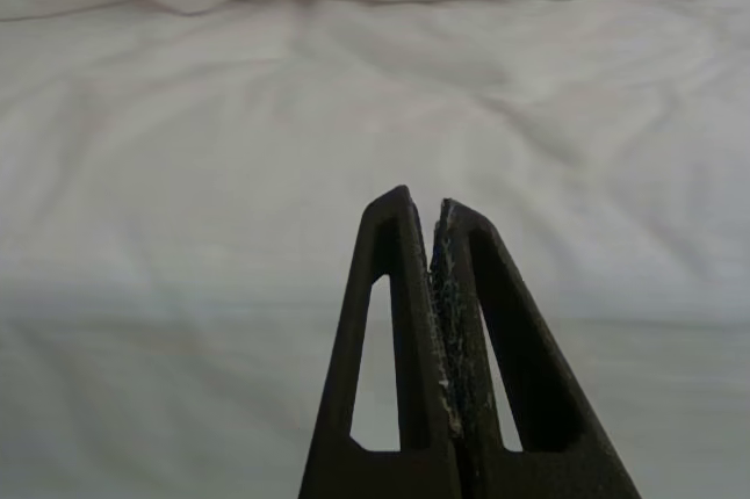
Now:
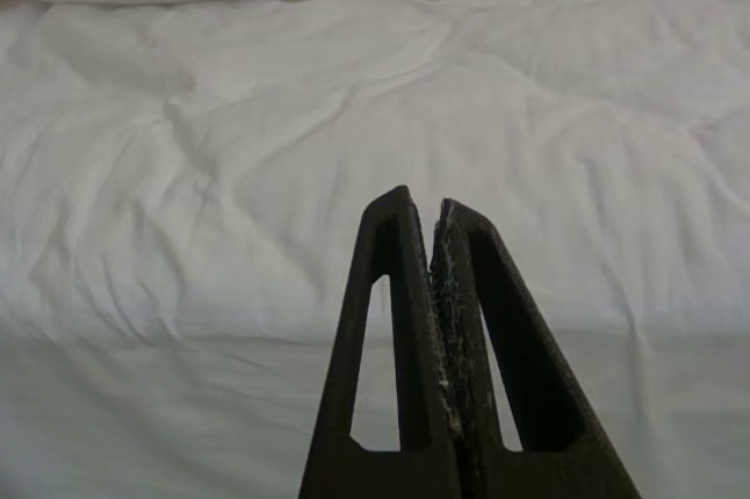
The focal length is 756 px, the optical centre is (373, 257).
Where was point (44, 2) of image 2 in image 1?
out of view
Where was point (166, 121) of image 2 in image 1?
[499, 112]
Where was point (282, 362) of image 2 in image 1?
[656, 345]
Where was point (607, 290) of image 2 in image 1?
out of view
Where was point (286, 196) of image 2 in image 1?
[650, 185]
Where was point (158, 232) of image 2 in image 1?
[534, 219]
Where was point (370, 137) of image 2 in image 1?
[712, 129]
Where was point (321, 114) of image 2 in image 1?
[652, 107]
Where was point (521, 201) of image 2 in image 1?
out of view
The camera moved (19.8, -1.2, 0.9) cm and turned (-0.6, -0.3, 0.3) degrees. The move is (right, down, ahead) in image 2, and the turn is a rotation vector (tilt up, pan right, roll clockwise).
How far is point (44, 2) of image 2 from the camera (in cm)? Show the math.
Same point in image 1: out of view, so can't triangulate
Depth by eye ≈ 55.7 cm
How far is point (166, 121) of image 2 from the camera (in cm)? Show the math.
Same point in image 1: (499, 112)
Lens distortion: small
Without the rotation = (499, 112) rotated by (0.6, 0.3, -0.3) degrees = (503, 103)
Shift in x = 503 − 166 = 337 px
Pixels from centre = 503 − 373 = 130 px
Depth = (focal length × move right − pixels from centre × move ahead) ÷ shift = (756 × 19.8 − 130 × 0.9) ÷ 337 = (14968.8 − 117) ÷ 337 = 14851.8 ÷ 337 = 44.1 cm
